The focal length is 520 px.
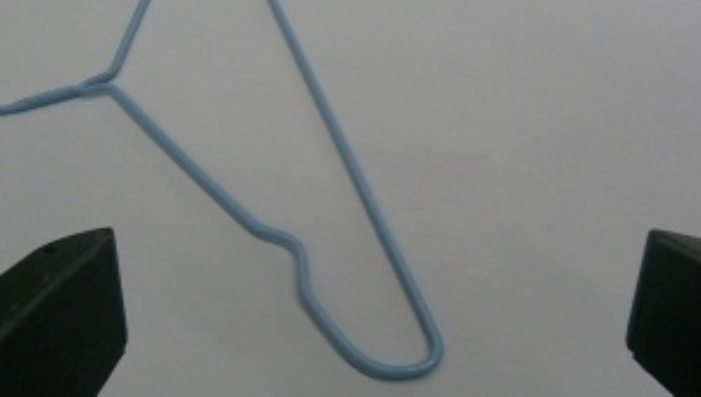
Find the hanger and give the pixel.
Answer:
[108, 84]

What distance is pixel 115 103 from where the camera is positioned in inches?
10.51

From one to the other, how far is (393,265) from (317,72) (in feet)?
0.393

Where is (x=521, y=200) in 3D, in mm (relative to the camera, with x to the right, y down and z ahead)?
(73, 1, 224)

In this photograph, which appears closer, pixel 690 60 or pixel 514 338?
pixel 514 338

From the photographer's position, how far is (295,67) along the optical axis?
0.277 meters

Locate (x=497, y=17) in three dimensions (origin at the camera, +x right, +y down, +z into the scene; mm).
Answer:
(81, -100, 295)

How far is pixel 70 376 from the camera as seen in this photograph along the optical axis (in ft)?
0.234

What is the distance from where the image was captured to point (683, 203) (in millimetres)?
221

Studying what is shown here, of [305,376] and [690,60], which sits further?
[690,60]

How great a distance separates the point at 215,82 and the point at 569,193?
0.596 ft

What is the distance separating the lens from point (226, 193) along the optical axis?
0.231 meters

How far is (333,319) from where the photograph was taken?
0.642 feet

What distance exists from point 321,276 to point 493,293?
0.067 meters

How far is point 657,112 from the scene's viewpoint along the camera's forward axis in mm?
251

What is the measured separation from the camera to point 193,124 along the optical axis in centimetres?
25.6

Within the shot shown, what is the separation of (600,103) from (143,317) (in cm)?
22.8

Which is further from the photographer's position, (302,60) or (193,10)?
(193,10)
